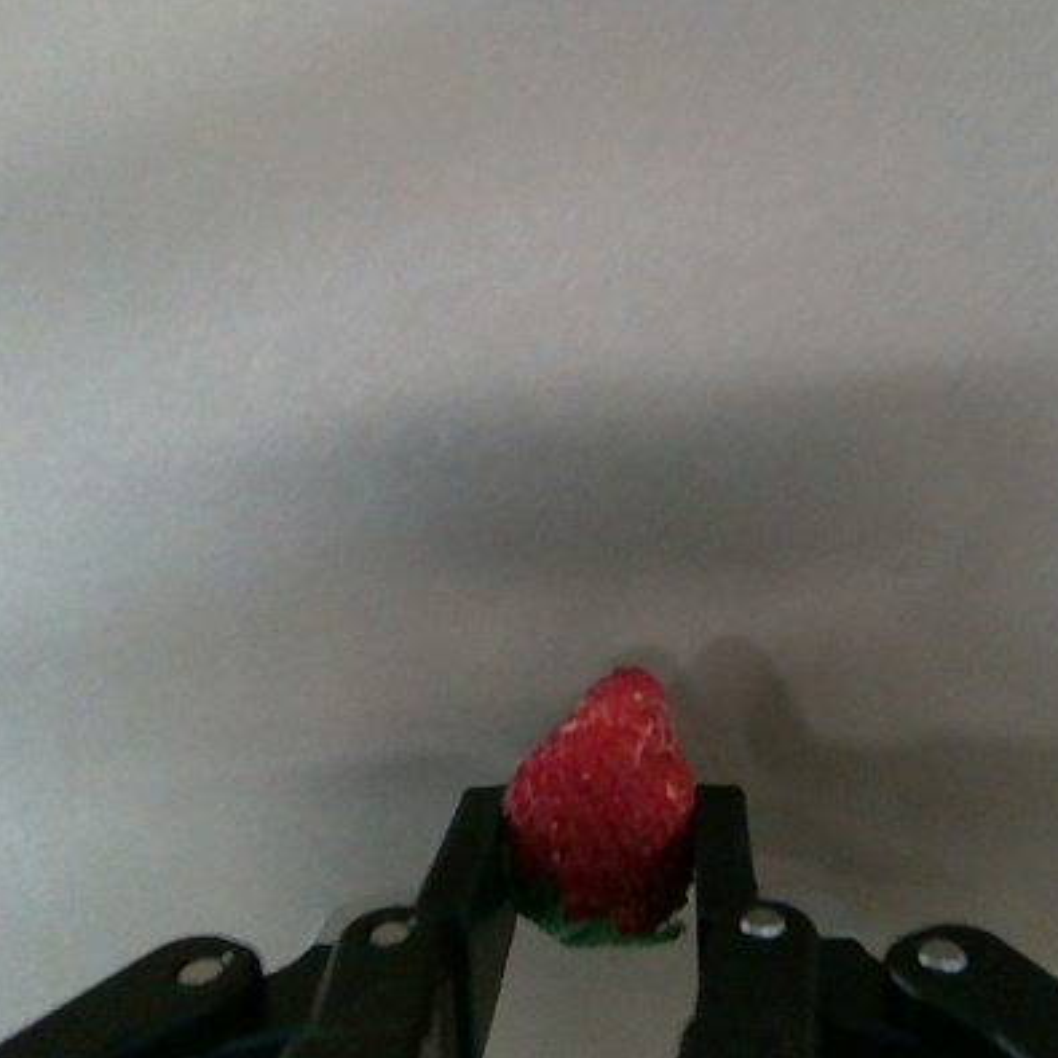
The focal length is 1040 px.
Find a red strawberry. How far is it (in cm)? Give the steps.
Position in the image: (601, 796)
Opposite edges: (584, 695), (618, 934)
Size in the image = sqrt((618 - 584)**2 + (934 - 695)**2) = 241 px
Real size ~ 3.3 cm
Distance = focal length * real size / size in the image = 1040 * 3.3 / 241 = 14.2 cm
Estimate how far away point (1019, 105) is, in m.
0.14
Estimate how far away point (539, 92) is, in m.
0.16
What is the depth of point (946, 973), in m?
0.10
